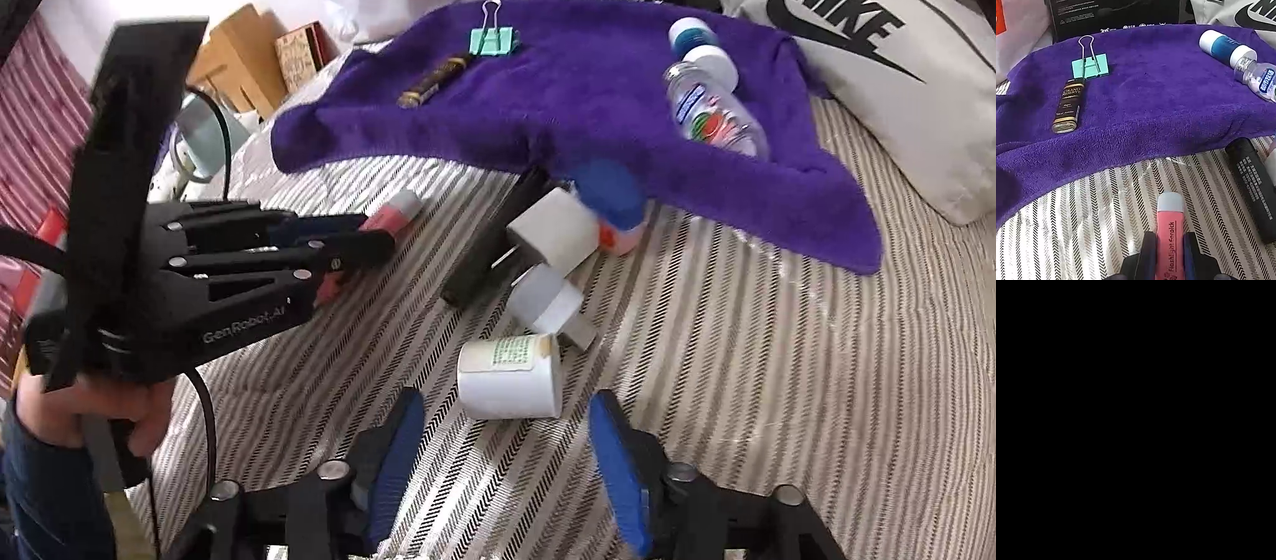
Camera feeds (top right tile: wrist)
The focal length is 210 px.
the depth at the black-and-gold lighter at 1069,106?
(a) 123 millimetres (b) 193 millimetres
b
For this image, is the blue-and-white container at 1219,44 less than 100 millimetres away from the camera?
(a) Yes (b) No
b
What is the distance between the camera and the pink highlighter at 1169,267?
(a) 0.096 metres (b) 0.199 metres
a
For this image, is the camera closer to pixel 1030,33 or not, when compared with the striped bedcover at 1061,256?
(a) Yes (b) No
b
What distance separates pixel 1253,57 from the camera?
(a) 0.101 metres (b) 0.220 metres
b
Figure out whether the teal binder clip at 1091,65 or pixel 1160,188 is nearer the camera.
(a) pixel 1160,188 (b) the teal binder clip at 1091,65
a
